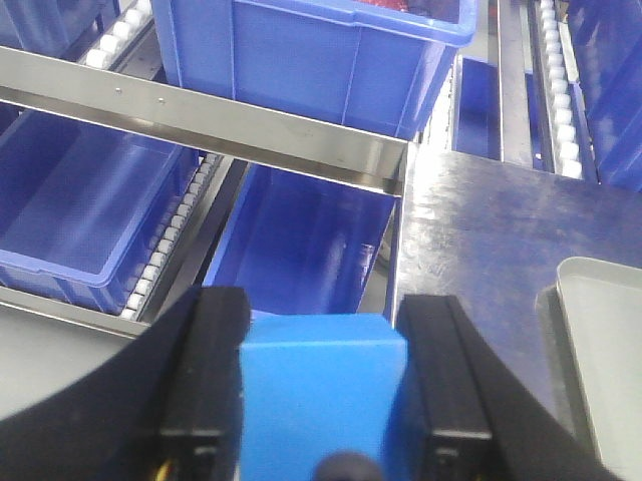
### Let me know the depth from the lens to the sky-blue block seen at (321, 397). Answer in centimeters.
approx. 9.4 cm

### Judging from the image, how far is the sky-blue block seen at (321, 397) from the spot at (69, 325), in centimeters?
approx. 115.1 cm

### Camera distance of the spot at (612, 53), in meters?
approx. 0.647 m

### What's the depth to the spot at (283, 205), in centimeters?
approx. 122.0 cm

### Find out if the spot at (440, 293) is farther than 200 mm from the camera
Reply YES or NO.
YES

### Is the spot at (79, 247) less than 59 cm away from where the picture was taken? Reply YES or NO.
NO

